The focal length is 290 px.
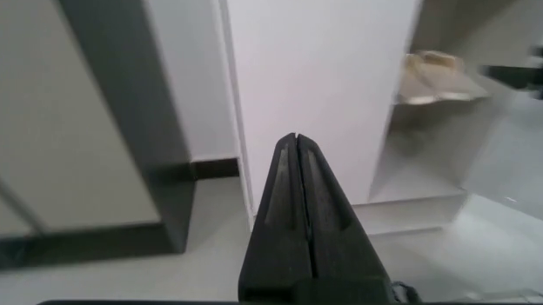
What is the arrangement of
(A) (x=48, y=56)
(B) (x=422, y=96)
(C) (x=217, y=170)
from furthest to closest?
(C) (x=217, y=170)
(B) (x=422, y=96)
(A) (x=48, y=56)

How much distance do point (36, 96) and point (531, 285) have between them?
957 millimetres

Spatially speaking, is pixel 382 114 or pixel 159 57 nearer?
pixel 382 114

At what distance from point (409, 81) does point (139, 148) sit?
1.707ft

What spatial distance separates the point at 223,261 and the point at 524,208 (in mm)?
628

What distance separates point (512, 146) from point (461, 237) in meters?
0.276

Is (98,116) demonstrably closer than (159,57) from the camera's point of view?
Yes

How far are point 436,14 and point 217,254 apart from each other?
0.724m

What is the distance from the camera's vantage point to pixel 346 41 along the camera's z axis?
37.5 cm

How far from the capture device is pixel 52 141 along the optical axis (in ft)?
1.397

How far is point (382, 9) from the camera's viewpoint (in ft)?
1.164

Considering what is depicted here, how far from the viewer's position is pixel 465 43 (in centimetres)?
57.6

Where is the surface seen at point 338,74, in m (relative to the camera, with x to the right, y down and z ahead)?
(0.096, -0.111, 0.405)

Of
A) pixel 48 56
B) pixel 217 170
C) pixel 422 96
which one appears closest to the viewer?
pixel 48 56

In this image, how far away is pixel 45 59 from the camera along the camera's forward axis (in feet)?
1.152

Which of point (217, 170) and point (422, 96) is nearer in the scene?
point (422, 96)

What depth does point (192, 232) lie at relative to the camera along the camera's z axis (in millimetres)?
705

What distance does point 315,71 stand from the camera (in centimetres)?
39.9

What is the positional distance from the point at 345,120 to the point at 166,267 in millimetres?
504

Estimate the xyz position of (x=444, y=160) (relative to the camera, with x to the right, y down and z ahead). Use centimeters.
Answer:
(40.4, 1.9, 66.0)

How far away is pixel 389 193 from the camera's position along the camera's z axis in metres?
0.611

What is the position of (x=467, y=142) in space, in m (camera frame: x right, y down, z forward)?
(0.402, -0.019, 0.576)

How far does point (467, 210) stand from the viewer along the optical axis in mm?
730
